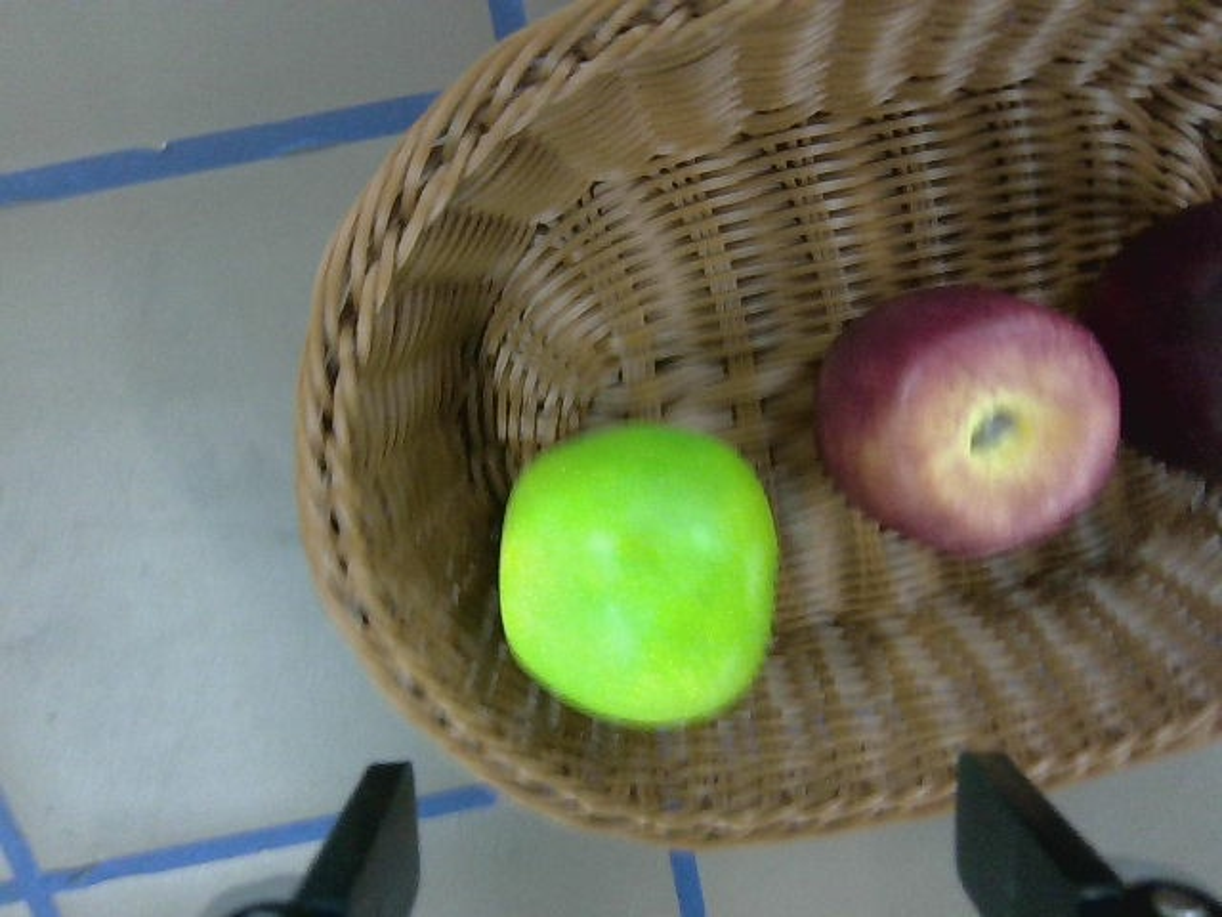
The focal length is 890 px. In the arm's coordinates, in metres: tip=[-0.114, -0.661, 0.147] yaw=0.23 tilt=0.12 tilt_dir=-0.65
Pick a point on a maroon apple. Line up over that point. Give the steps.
Maroon apple: at (1152, 314)
Where the gripper would land: (618, 543)
Gap right in the image: about 0.147 m
Gap up in the image: about 0.075 m
Image right, in the arm's axes = (cos(yaw), sin(yaw)) = (cos(0.23), sin(0.23)) = (0.974, 0.228)
Image up, in the arm's axes = (-sin(yaw), cos(yaw)) = (-0.228, 0.974)
Move = gap right * image right + gap up * image up = 0.147 * (0.974, 0.228) + 0.075 * (-0.228, 0.974) = (0.126, 0.107) m
Target = tip + move = (-0.114, -0.661) + (0.126, 0.107) = (0.012, -0.554) m
Distance to move = sqrt(0.126^2 + 0.107^2) = 0.165 m
Lined up to begin with (within 0.02 m)? 0.165 >= 0.02, so no
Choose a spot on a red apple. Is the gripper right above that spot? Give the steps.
Red apple: at (969, 402)
Where the gripper would land: (618, 543)
Gap right in the image: about 0.084 m
Gap up in the image: about 0.055 m
Image right, in the arm's axes = (cos(yaw), sin(yaw)) = (cos(0.23), sin(0.23)) = (0.974, 0.228)
Image up, in the arm's axes = (-sin(yaw), cos(yaw)) = (-0.228, 0.974)
Move = gap right * image right + gap up * image up = 0.084 * (0.974, 0.228) + 0.055 * (-0.228, 0.974) = (0.069, 0.073) m
Target = tip + move = (-0.114, -0.661) + (0.069, 0.073) = (-0.045, -0.588) m
Distance to move = sqrt(0.069^2 + 0.073^2) = 0.100 m
Lined up (within 0.02 m)? 0.100 >= 0.02, so no
